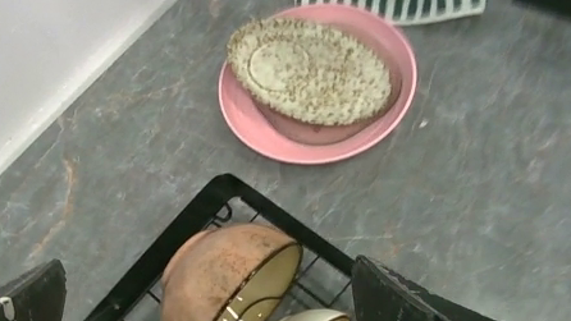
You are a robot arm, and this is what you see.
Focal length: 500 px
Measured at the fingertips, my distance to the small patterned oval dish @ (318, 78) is 41 cm.
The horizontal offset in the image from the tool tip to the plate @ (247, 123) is 4 cm to the right.
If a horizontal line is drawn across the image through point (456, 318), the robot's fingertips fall above it.
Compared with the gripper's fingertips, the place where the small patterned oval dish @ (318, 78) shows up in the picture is higher.
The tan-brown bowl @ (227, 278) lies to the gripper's right.
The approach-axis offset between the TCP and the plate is 32 cm.
